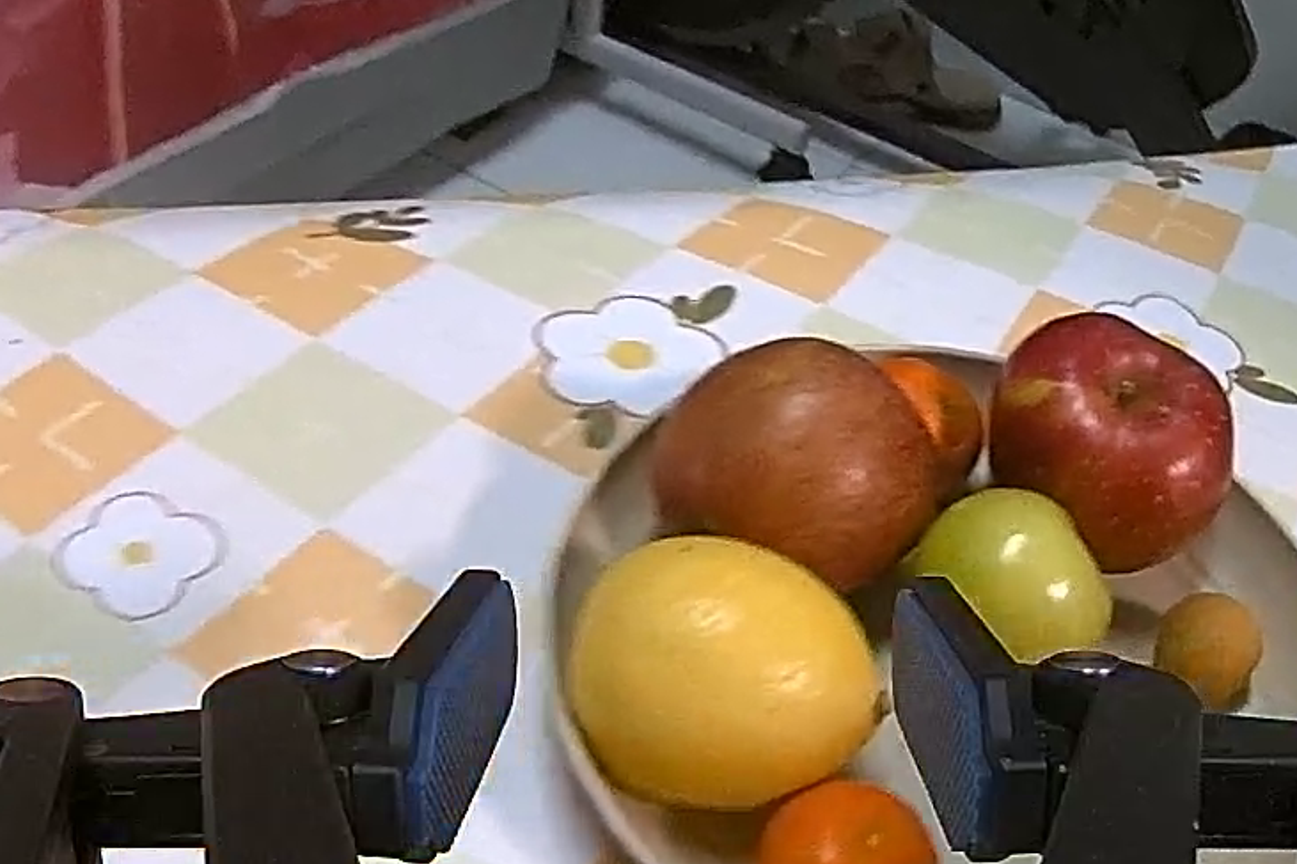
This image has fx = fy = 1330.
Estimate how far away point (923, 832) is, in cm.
24.5
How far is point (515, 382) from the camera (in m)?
0.38
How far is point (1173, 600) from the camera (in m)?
0.33
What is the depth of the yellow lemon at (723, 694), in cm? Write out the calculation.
True size ~ 5.4 cm
Endpoints: (723, 538), (723, 809)
Size in pixels = 809 - 538 = 271 px
Depth = focal length * true size / size in pixels = 1330 * 5.4 / 271 = 26.5 cm
